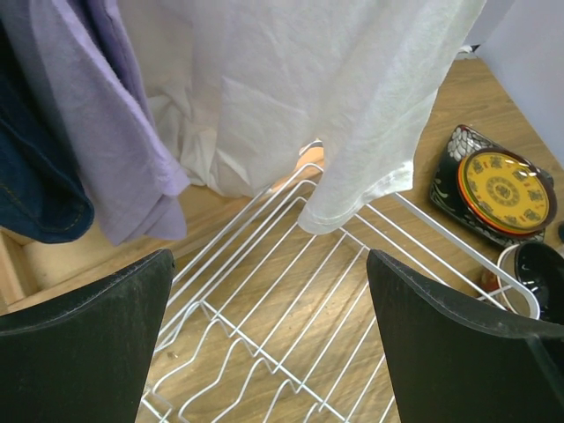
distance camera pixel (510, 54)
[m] Approximately 0.735 metres.
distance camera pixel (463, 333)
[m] Approximately 0.071 metres.
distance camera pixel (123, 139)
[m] Approximately 0.183 metres.
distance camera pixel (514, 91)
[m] Approximately 0.744 metres.
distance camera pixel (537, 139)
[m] Approximately 0.669 metres.
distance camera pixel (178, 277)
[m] Approximately 0.351 metres.
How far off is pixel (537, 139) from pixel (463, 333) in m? I'd say 0.773 metres.
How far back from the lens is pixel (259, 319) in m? The depth is 0.411 metres.
